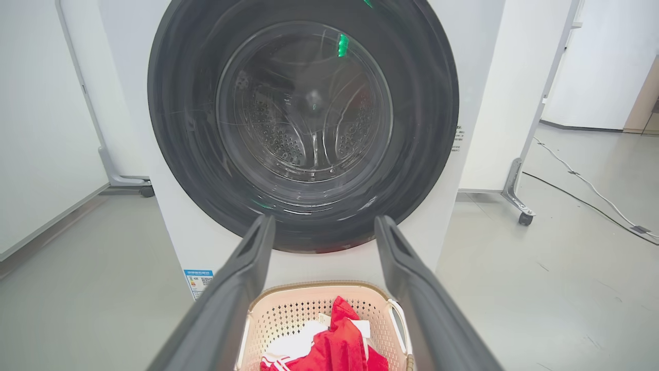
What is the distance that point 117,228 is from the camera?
845 mm

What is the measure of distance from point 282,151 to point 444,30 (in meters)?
0.327

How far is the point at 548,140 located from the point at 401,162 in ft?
8.497

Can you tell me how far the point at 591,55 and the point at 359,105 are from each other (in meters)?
3.392

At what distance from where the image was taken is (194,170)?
0.424 meters

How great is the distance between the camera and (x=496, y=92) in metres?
0.916

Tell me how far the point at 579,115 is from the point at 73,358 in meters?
3.993

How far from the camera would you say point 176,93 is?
1.233 feet

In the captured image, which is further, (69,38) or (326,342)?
(69,38)

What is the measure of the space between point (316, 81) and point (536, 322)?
0.747 metres

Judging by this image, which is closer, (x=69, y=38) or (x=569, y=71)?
(x=69, y=38)

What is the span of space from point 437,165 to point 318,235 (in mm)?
237

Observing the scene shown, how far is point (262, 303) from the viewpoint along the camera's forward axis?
1.572ft

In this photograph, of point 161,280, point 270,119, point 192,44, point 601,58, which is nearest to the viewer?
point 192,44

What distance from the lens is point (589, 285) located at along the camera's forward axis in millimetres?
695

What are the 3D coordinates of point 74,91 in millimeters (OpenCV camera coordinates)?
(-832, -293, 772)

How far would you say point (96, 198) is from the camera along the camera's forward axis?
1.016 metres

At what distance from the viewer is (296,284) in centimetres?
50.5

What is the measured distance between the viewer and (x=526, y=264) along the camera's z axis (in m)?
0.775

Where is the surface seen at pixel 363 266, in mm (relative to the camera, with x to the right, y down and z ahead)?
(71, 183, 540)

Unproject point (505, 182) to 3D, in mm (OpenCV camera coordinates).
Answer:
(767, 5, 1085)

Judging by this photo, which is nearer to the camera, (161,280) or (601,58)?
(161,280)

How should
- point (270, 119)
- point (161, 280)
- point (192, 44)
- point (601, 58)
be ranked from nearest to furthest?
point (192, 44) → point (270, 119) → point (161, 280) → point (601, 58)
